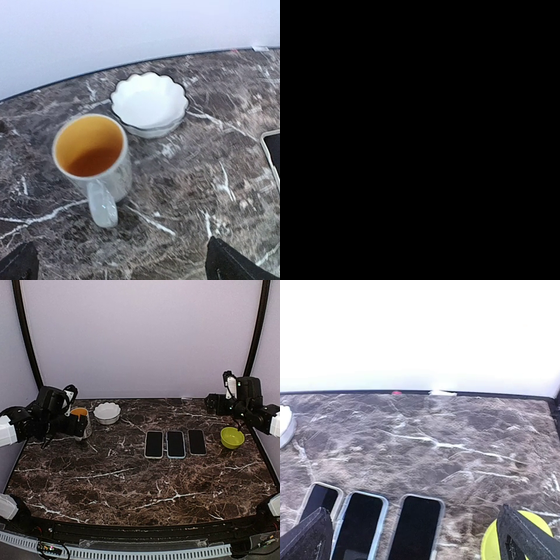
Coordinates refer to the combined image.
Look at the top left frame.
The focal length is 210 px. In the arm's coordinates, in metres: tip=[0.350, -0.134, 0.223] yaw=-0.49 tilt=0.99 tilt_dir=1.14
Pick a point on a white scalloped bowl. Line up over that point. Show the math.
White scalloped bowl: pixel (150, 106)
Where the gripper would land: (135, 260)
Error right in the image ≈ 0.040 m
Error up in the image ≈ 0.271 m
Image right, in the arm's axes = (cos(yaw), sin(yaw)) = (cos(-0.49), sin(-0.49)) = (0.882, -0.471)
Image up, in the arm's axes = (-sin(yaw), cos(yaw)) = (0.471, 0.882)
Move = error right × image right + error up × image up = 0.040 × (0.882, -0.471) + 0.271 × (0.471, 0.882) = (0.163, 0.220) m
New position = tip + move = (0.350, -0.134) + (0.163, 0.220) = (0.513, 0.086) m
Distance to move = √(0.163² + 0.220²) = 0.274 m
Already lined up (within 0.02 m)? 0.274 ≥ 0.02, so no
